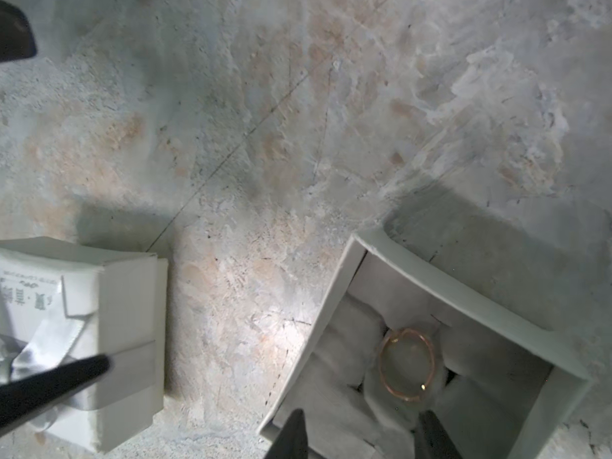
The box at [524, 391] lies ahead of the gripper tips, along the gripper axis, by 11 mm.
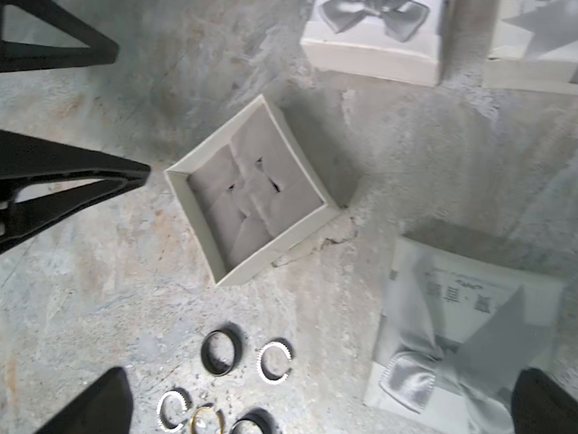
The white box at [224, 278] lies ahead of the gripper tips, along the gripper axis, by 95 mm.
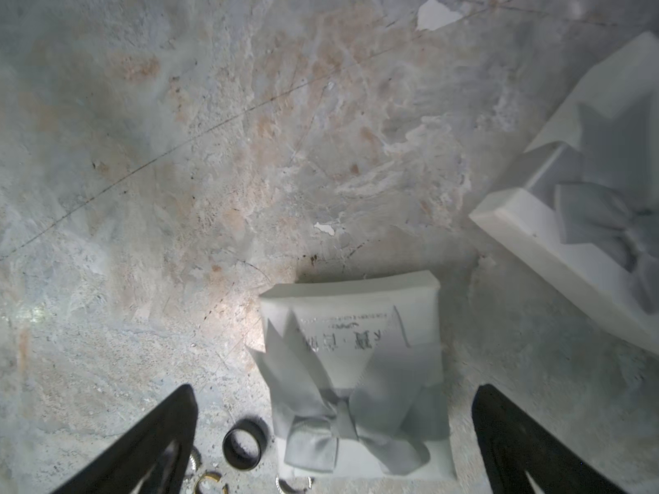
The grey satin bow at [364, 417] lies ahead of the gripper tips, along the gripper axis, by 6 mm.
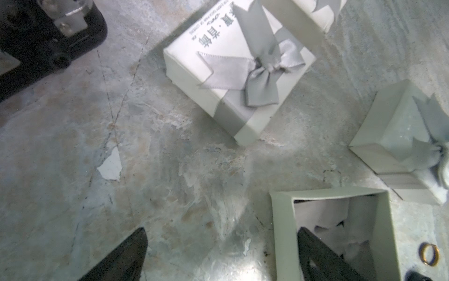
The box at [215, 37] lies ahead of the gripper tips, along the gripper axis, by 50 mm.
